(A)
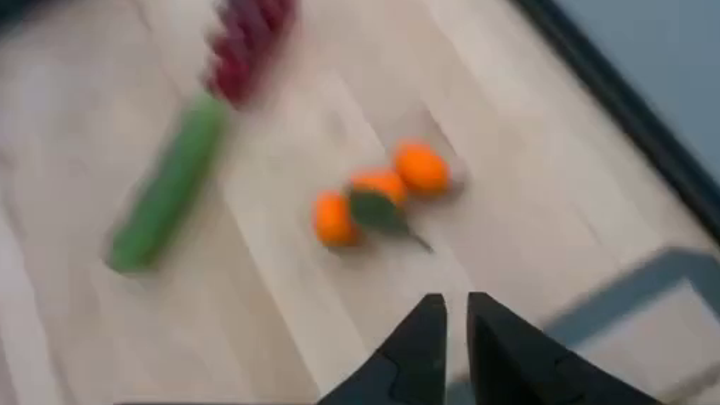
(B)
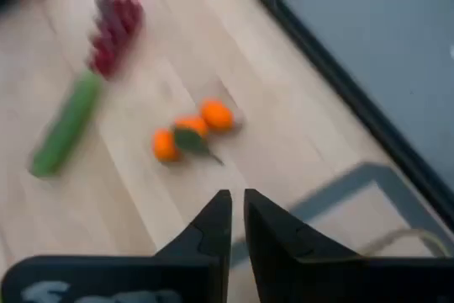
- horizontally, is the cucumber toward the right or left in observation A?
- Left.
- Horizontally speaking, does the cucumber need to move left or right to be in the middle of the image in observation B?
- Right.
